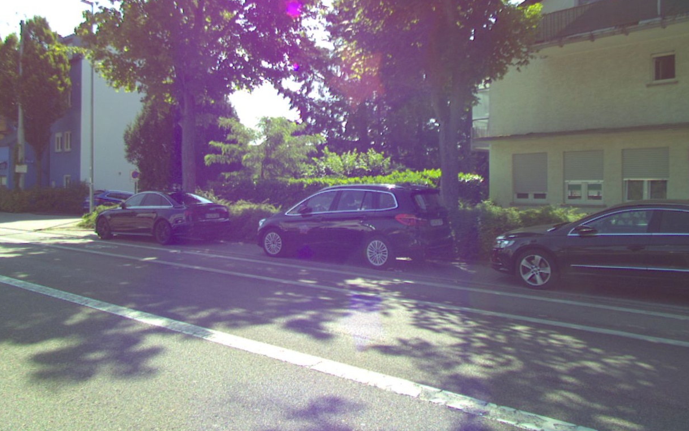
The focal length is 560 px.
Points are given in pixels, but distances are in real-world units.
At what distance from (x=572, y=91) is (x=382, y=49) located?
9.06 meters

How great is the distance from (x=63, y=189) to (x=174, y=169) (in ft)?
47.3

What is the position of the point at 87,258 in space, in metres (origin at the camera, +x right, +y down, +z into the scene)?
(-5.39, 0.89, 11.49)

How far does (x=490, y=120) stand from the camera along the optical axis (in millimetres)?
22673

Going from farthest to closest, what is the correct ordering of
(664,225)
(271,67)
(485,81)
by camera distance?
(271,67)
(485,81)
(664,225)

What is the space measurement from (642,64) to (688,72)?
121cm

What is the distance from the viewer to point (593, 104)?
60.8 ft

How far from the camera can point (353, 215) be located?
11.1 meters

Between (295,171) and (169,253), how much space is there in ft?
41.1

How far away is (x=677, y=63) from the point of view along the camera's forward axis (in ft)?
55.4

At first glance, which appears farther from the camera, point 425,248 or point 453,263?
point 453,263

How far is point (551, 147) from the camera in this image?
1955cm

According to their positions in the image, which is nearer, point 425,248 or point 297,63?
point 425,248

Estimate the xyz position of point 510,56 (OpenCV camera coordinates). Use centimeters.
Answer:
(342, -322, 1184)

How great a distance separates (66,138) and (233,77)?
19767 millimetres

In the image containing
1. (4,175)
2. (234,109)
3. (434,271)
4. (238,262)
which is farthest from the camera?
(4,175)

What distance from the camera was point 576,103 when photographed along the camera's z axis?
18932mm

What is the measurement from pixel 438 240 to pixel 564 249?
8.54 feet

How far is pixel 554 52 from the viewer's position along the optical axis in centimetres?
1883

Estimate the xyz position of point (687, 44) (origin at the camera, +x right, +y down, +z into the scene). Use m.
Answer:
(9.74, -4.77, 16.70)

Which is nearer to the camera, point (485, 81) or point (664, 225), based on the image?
point (664, 225)

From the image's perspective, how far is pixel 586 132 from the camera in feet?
57.5

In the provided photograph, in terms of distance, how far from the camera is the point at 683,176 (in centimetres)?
1696
